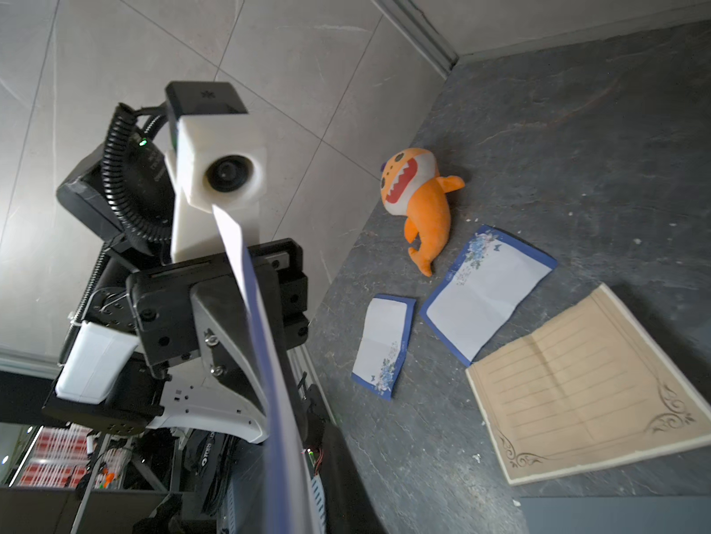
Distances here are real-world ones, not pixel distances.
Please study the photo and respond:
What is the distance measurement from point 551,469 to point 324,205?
61.0 cm

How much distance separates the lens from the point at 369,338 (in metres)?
0.609

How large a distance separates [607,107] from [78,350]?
25.40 inches

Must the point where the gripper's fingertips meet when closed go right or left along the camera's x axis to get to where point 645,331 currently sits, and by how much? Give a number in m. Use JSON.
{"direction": "right", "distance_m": 0.279}

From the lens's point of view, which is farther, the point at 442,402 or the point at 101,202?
the point at 442,402

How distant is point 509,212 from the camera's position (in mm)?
475

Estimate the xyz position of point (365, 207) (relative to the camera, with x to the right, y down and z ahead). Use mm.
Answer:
(21, -148, 808)

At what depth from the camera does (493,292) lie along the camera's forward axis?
45.1cm

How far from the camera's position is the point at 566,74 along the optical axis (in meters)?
0.479

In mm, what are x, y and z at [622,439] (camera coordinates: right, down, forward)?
(241, 147, 311)

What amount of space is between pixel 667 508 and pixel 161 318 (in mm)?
411

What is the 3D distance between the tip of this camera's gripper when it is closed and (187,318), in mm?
100

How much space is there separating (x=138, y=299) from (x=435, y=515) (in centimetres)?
45.3

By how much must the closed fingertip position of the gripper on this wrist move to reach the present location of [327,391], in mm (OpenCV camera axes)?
(-55, 209, 570)

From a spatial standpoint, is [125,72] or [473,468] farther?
[125,72]

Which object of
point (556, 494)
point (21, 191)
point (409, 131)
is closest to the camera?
point (556, 494)

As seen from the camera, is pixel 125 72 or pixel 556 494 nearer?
pixel 556 494

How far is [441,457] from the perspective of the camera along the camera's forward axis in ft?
1.414

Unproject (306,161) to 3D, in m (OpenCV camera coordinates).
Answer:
(-0.121, -0.232, 0.696)

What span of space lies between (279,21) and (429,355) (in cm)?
63.6

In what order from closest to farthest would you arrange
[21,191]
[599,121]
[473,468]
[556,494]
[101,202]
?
1. [101,202]
2. [556,494]
3. [473,468]
4. [599,121]
5. [21,191]

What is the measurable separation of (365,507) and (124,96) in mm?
694

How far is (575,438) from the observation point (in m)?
0.340

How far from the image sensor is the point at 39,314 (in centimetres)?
56.1

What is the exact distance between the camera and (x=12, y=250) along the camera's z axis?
49.9cm

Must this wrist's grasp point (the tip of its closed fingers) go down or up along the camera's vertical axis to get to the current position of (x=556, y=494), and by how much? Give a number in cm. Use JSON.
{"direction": "down", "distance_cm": 16.4}

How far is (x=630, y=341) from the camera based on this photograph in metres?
0.325
